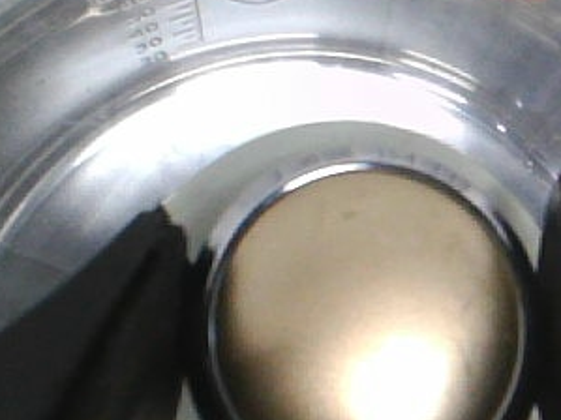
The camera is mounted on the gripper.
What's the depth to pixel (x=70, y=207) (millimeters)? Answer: About 236 millimeters
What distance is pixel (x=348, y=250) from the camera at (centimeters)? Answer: About 11.5 centimeters
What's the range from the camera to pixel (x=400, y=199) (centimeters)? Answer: About 11.6 centimeters
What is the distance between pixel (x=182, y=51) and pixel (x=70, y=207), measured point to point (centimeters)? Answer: About 4.7 centimeters
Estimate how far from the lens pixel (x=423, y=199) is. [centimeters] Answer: About 11.6 centimeters
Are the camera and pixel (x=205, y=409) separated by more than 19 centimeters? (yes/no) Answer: No
